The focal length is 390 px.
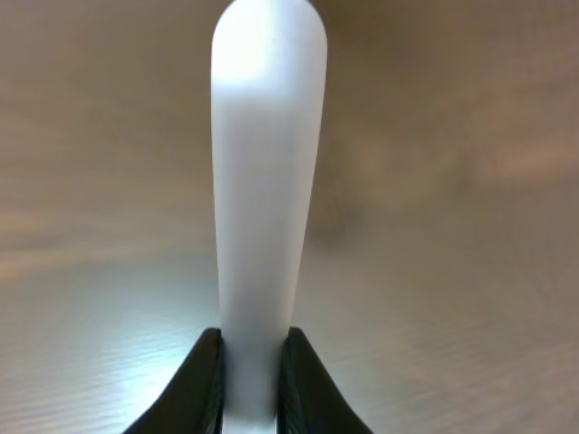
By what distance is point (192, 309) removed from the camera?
0.248 meters

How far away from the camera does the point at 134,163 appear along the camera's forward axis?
0.792ft

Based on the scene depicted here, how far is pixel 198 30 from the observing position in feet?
0.786

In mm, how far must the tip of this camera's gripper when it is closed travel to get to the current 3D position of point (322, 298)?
161

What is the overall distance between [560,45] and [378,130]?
0.120 meters

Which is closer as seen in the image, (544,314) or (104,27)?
(104,27)

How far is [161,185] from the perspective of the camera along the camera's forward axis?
24.3cm

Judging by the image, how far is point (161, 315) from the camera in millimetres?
247

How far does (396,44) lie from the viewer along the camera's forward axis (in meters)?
0.247

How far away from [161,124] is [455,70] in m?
0.185

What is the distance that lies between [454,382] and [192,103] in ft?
0.796

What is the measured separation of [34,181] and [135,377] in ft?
0.475

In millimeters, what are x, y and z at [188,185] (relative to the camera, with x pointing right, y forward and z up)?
(-64, 244, 20)

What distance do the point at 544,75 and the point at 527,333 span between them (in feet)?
0.523

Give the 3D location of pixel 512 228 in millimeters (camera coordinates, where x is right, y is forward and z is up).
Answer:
(137, 256, -7)

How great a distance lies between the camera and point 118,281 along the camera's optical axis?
0.244m

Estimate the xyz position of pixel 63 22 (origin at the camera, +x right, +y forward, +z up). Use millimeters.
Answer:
(-144, 235, 125)

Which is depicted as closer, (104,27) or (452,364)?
(104,27)

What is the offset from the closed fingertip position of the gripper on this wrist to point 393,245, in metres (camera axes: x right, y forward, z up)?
(0.074, 0.158, 0.017)

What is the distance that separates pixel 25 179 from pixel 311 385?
249mm

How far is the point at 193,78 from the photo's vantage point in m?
0.241

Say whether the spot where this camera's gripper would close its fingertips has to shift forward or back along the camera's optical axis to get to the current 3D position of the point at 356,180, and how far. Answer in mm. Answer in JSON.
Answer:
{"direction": "forward", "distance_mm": 155}

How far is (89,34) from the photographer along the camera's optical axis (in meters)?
0.236

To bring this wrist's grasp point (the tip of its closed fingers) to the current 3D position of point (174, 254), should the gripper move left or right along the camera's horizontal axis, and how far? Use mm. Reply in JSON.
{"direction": "left", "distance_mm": 64}
